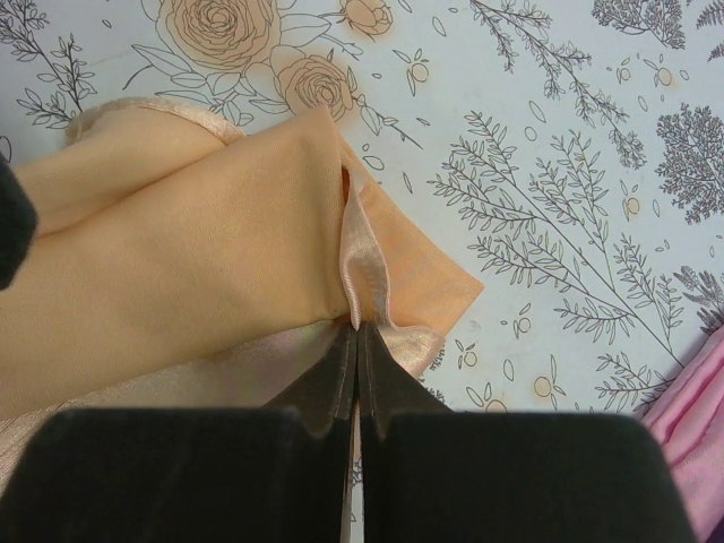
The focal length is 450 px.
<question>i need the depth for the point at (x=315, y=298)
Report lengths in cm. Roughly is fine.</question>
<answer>14 centimetres or so.</answer>
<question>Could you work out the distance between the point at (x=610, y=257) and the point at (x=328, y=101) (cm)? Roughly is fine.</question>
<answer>It's about 14 centimetres.</answer>
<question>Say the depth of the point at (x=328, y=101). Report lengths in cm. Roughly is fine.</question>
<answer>It's roughly 17 centimetres from the lens.</answer>
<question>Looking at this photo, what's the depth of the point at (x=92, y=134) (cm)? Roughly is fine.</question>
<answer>Its depth is about 13 centimetres.</answer>
